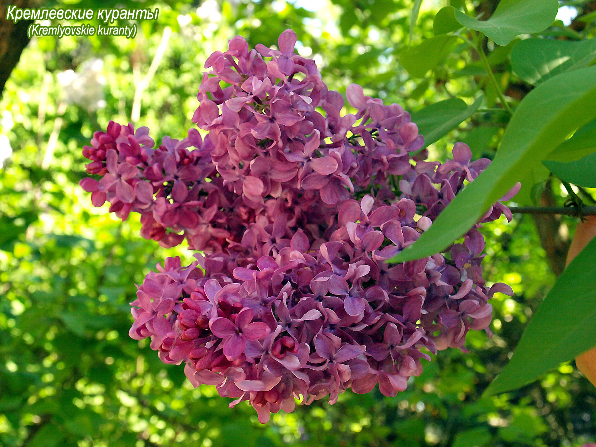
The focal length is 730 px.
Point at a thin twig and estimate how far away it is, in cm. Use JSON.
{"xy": [149, 74], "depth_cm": 114.1}
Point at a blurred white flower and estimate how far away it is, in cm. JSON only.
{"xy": [84, 84], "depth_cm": 119.2}
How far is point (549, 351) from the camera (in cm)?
39.0
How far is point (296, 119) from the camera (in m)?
0.471
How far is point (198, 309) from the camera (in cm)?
44.8
